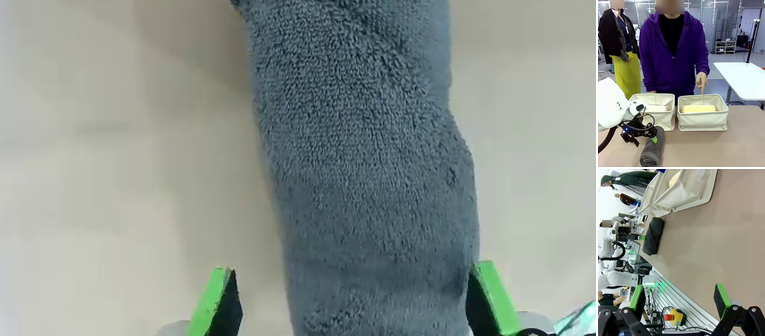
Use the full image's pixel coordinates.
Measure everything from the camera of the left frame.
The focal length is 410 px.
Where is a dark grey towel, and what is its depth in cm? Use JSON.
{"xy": [366, 188], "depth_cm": 13.5}
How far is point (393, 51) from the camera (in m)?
0.130
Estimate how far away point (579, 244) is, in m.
0.296
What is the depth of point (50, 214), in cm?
16.4
